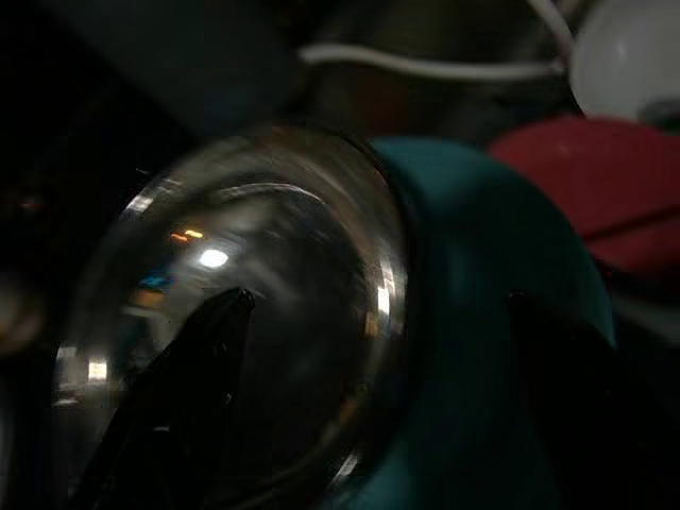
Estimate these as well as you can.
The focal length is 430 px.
depth at the surface at column 338, row 403 ... 128mm.
estimated depth of the surface at column 336, row 210 ... 153mm.
camera range to the surface at column 355, row 286 ... 144mm.
farther-by the surface at column 284, row 247 vs the surface at column 228, row 306 ... 64mm.
the surface at column 379, row 239 distance from lens ... 144mm.
true distance the surface at column 379, row 239 to the surface at column 355, row 286 ... 18mm.
